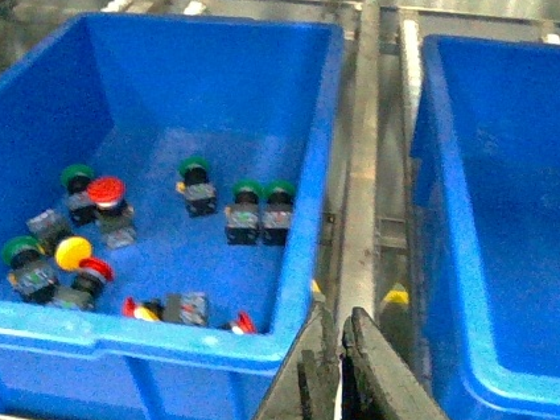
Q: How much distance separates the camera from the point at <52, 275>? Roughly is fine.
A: 53 cm
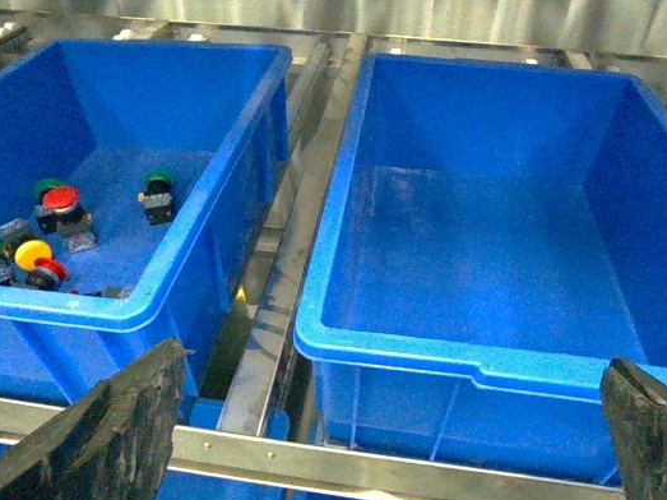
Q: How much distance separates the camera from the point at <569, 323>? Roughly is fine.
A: 54 cm
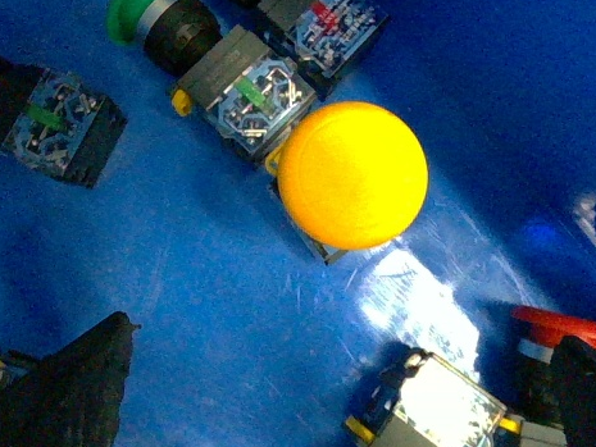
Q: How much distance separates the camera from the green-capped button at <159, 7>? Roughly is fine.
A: 18 cm
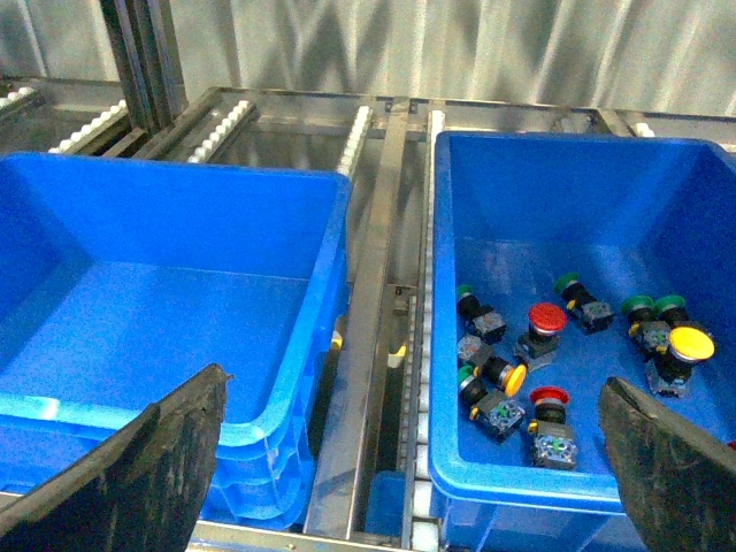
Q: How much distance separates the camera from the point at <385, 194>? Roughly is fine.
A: 77 cm
